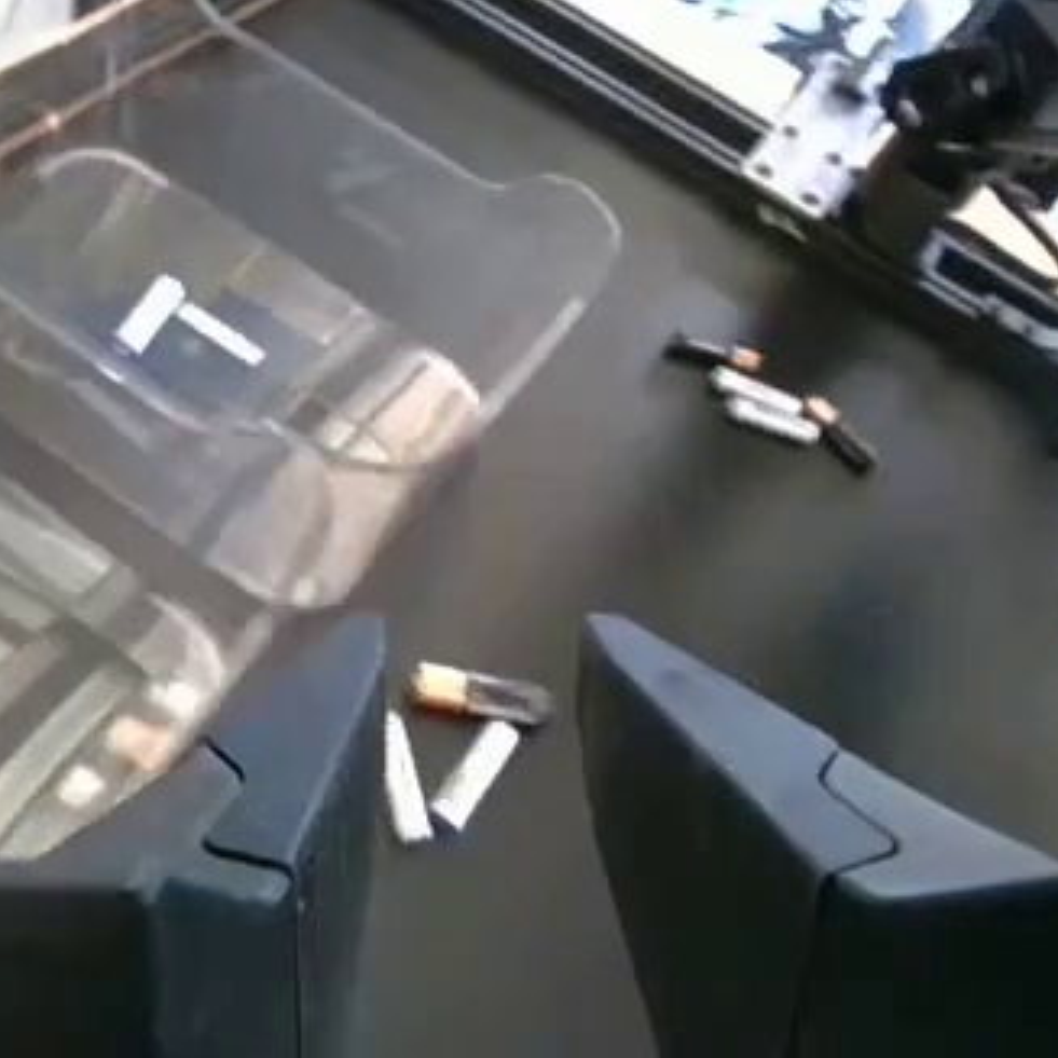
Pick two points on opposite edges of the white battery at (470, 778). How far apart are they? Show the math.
Actual span ≈ 4.1 cm
Opposite edges: (443, 820), (507, 723)
Span in pixels = √((507 − 443)² + (820 − 723)²) = 116 px
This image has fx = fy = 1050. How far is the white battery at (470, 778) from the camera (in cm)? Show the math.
Depth = focal length × actual span ÷ span in pixels = 1050 × 4.1 ÷ 116 = 37.1 cm
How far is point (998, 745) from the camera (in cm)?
42.4
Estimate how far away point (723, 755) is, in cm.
7.3
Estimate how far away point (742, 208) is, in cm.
60.2
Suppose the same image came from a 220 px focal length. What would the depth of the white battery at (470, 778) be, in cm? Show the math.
Depth = focal length × actual span ÷ span in pixels = 220 × 4.1 ÷ 116 = 7.8 cm
